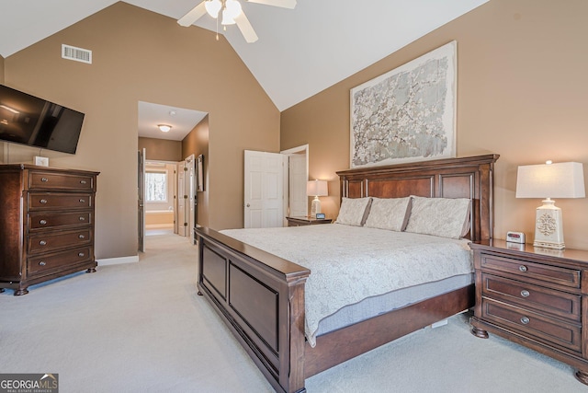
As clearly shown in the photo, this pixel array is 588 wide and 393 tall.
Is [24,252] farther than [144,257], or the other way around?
[144,257]

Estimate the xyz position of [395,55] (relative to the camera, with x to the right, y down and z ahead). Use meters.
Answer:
(1.38, -1.91, 3.69)

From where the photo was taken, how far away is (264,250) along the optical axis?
1.98 m

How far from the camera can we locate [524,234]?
235 cm

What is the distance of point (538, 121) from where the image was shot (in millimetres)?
2420

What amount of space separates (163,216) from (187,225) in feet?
9.25

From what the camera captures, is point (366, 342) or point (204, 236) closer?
point (366, 342)

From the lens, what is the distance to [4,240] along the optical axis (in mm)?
3162

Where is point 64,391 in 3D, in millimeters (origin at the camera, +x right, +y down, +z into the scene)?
(-1315, 1117, 1558)

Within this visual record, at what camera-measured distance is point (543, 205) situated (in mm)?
2254

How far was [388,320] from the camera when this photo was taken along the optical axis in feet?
6.11

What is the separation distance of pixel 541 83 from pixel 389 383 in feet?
9.11

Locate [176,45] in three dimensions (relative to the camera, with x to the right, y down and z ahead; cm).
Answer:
(-221, -285, 513)

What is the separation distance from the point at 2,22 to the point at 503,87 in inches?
226

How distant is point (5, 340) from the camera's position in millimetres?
2107

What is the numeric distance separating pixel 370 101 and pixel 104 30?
450 cm

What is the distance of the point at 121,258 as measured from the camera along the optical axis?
4617mm

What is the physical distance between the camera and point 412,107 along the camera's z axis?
3.43 meters

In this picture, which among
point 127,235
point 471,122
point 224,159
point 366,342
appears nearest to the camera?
point 366,342

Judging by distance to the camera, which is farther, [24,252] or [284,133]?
[284,133]

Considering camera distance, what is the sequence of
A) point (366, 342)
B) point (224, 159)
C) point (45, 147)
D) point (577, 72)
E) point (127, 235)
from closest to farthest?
point (366, 342) < point (577, 72) < point (45, 147) < point (127, 235) < point (224, 159)

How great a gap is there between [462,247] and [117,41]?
5844 millimetres

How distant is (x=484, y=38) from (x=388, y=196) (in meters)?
1.97
